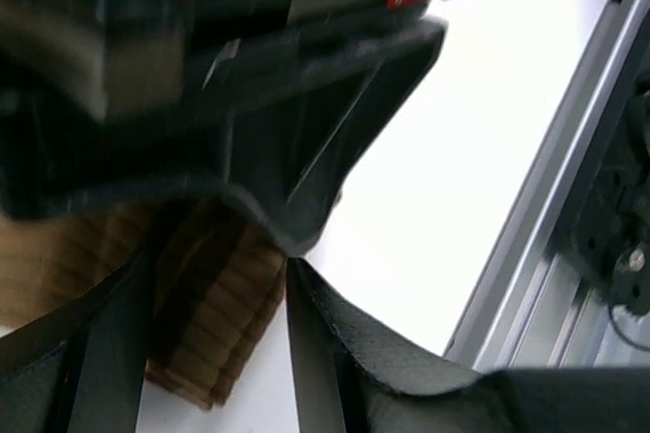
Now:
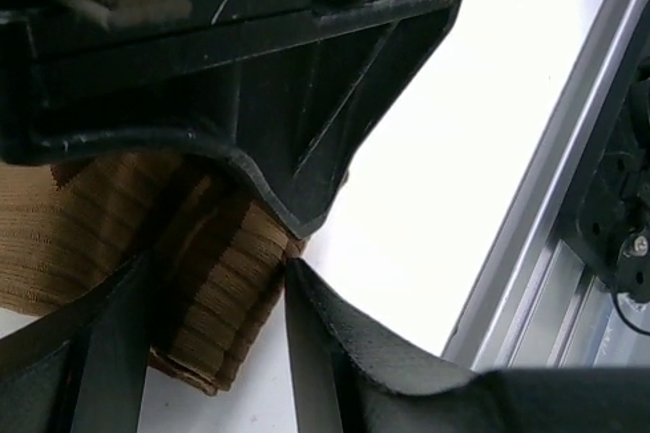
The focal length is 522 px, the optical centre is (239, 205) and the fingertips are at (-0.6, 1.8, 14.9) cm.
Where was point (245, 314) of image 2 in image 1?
[240, 333]
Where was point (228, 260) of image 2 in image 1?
[224, 280]
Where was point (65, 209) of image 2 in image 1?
[65, 233]
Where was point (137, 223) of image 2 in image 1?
[134, 245]
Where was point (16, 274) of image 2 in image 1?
[18, 296]
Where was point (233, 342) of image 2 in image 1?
[228, 360]
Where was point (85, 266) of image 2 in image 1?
[84, 287]
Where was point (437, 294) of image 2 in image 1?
[435, 304]
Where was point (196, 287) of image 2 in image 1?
[193, 306]
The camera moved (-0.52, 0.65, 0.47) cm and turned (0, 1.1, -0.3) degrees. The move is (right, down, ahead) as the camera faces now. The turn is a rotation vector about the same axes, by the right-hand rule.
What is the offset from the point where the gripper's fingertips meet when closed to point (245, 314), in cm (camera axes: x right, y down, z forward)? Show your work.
Same point in image 1: (240, 333)
Lens distortion: small
With the camera's turn undone = (240, 333) rotated by (0, -1.1, 0.3) degrees = (229, 333)
Shift in y = 333 − 314 = 19 px
Pixels from centre = 333 − 205 = 128 px
Depth = (focal length × move down − pixels from centre × move ahead) / shift = (522 × 0.65 − 128 × 0.47) / 19 = (339.3 − 60.16) / 19 = 279.14 / 19 = 14.7 cm
Right of the camera = (x − centre x) × depth / focal length = (245 − 239) × 14.7 / 522 = 0.2 cm
Down from the camera = (y − centre y) × depth / focal length = (314 − 205) × 14.7 / 522 = 3.1 cm
Offset = (right, down, depth) − fingertips = (0.2, 3.1, 14.7) − (-0.6, 1.8, 14.9) = (0.8, 1.3, -0.2) cm
If I closed now, would that point be between the fingertips? yes
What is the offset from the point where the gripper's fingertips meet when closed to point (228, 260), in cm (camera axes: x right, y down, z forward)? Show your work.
Same point in image 1: (224, 280)
Lens distortion: small
With the camera's turn undone = (224, 280) rotated by (0, -1.1, 0.3) degrees = (214, 280)
Shift in y = 280 − 260 = 20 px
Pixels from centre = 280 − 205 = 75 px
Depth = (focal length × move down − pixels from centre × move ahead) / shift = (522 × 0.65 − 75 × 0.47) / 20 = (339.3 − 35.25) / 20 = 304.05 / 20 = 15.2 cm
Right of the camera = (x − centre x) × depth / focal length = (228 − 239) × 15.2 / 522 = -0.3 cm
Down from the camera = (y − centre y) × depth / focal length = (260 − 205) × 15.2 / 522 = 1.6 cm
Offset = (right, down, depth) − fingertips = (-0.3, 1.6, 15.2) − (-0.6, 1.8, 14.9) = (0.3, -0.2, 0.3) cm
If I closed now, would that point be between the fingertips? yes
